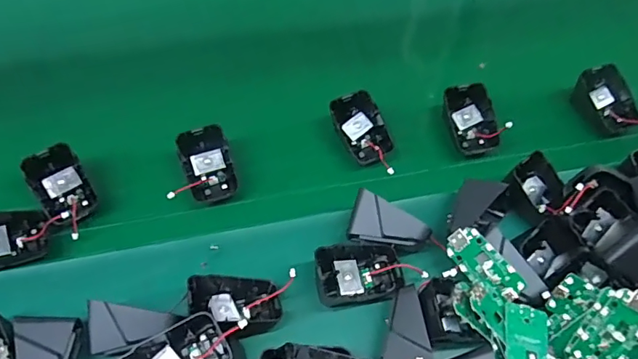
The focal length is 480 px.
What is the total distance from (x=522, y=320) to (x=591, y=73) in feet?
0.928

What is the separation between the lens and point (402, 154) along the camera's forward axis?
1.012 metres

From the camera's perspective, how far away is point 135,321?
1.120ft

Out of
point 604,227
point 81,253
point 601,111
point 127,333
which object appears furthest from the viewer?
point 601,111

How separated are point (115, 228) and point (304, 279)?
0.580 ft

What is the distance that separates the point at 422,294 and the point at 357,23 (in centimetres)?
67.9

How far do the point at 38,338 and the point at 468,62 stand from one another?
0.860m

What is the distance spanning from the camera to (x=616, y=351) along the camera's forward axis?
1.074ft

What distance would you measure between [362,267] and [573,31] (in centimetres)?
74.9

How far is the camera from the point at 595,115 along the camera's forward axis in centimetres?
47.7

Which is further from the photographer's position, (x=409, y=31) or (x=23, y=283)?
(x=409, y=31)

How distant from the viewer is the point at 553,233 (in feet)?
1.245

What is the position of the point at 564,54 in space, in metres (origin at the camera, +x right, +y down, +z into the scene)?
(0.469, -0.238, 0.913)

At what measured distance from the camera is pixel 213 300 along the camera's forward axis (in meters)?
0.365

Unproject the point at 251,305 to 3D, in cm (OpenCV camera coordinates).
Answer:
(-5.3, 9.9, 37.3)

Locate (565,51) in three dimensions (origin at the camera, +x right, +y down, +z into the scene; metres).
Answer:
(0.470, -0.244, 0.910)

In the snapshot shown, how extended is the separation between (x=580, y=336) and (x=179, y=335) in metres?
0.281

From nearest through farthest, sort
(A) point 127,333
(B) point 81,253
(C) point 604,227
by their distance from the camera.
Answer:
(A) point 127,333 → (C) point 604,227 → (B) point 81,253

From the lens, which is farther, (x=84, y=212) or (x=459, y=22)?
(x=459, y=22)

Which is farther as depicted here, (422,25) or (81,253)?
(422,25)

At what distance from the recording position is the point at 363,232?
385 millimetres

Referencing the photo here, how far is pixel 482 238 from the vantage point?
1.188 feet

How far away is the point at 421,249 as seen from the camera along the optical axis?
407 millimetres
